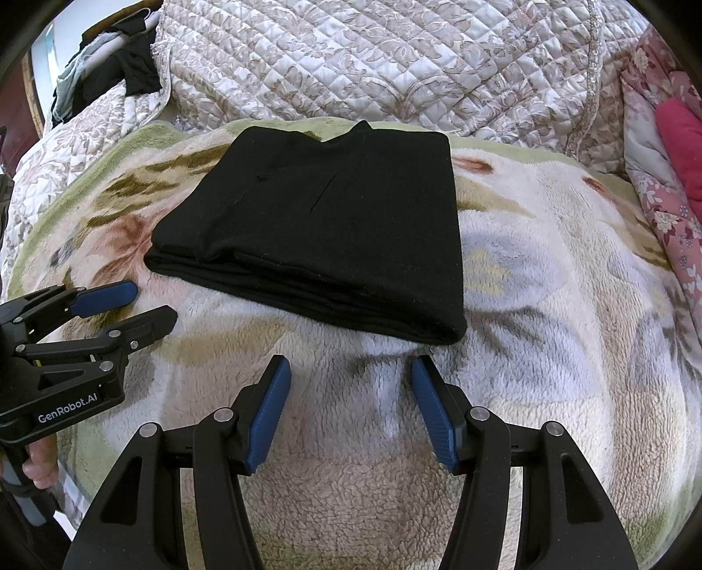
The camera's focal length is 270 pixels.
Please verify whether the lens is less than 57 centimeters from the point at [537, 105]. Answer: yes
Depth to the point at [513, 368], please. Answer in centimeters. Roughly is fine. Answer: 11
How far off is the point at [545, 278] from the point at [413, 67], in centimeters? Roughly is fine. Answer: 33
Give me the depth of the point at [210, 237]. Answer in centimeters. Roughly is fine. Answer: 14
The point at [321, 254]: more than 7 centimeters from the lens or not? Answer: yes
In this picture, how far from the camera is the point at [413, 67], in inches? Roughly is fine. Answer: 10
